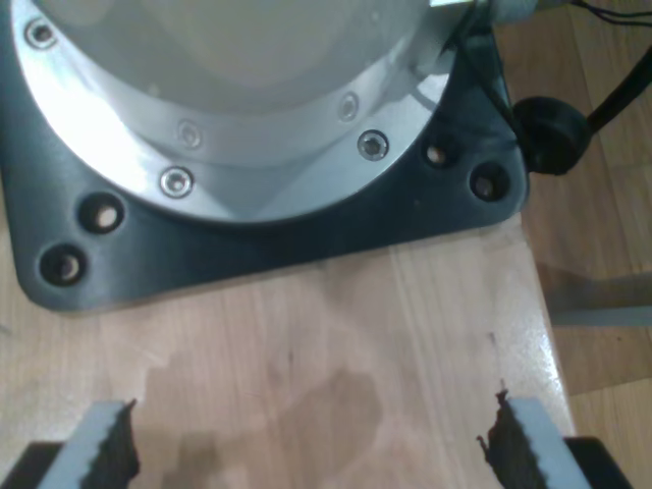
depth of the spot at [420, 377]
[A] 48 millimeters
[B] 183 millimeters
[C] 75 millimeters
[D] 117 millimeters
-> B
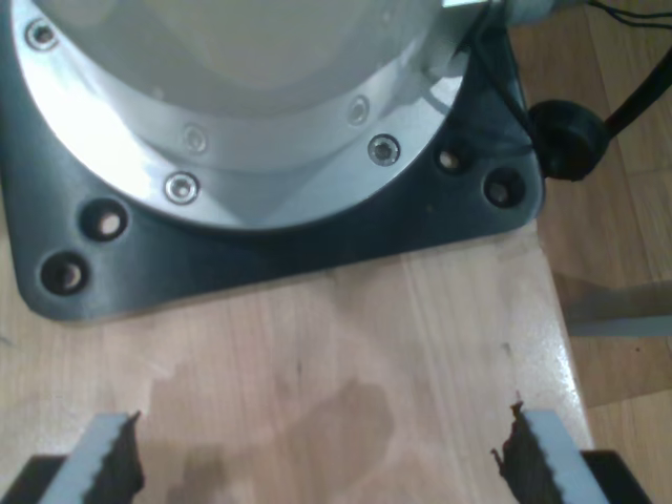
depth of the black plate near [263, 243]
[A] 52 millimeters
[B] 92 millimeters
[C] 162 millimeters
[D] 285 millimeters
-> C
